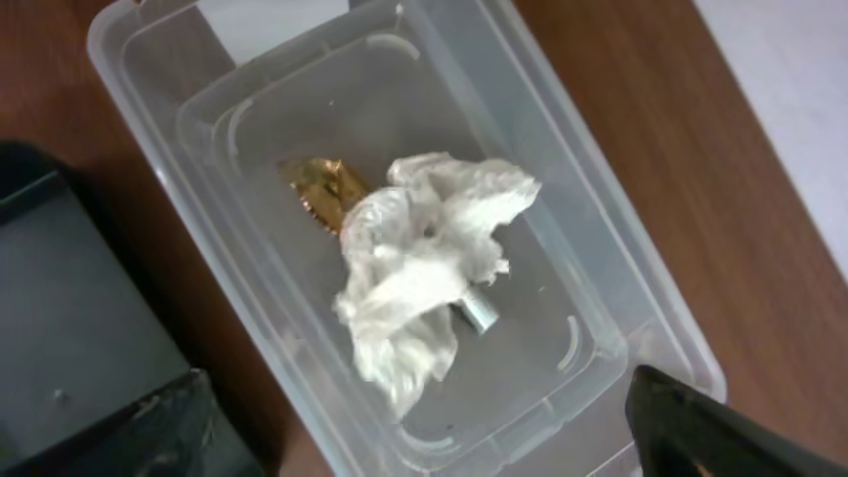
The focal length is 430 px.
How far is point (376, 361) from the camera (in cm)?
27.2
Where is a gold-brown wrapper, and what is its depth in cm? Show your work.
Location: (327, 184)
Endpoints: (304, 203), (343, 164)
Size in pixels = √((343 − 304)² + (203 − 164)²) = 55 px
True size ≈ 3.8 cm
Depth = focal length × true size ÷ size in pixels = 430 × 3.8 ÷ 55 = 29.7 cm
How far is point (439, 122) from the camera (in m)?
0.317
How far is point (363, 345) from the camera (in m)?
0.269
